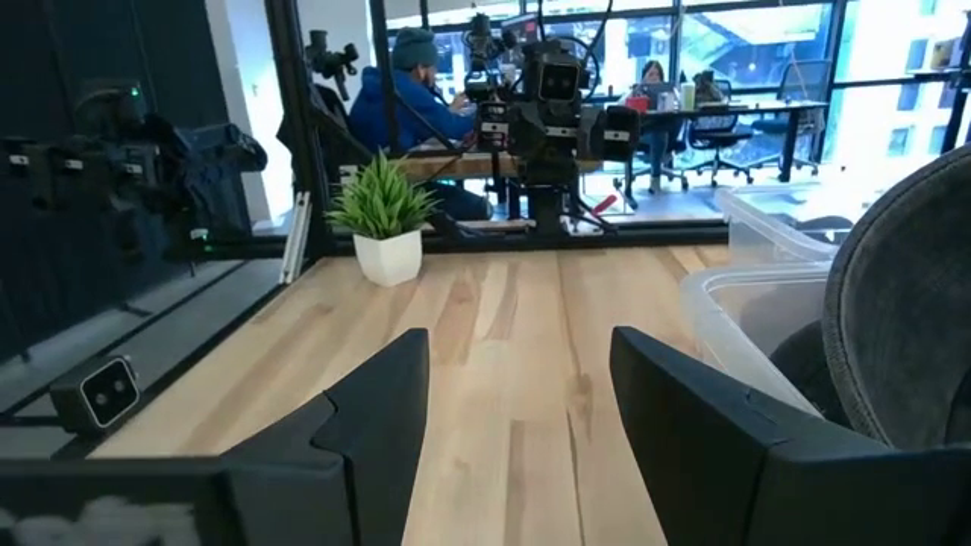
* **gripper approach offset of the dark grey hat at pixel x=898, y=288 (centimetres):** 4
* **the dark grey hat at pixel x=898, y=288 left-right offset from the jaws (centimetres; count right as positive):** 12
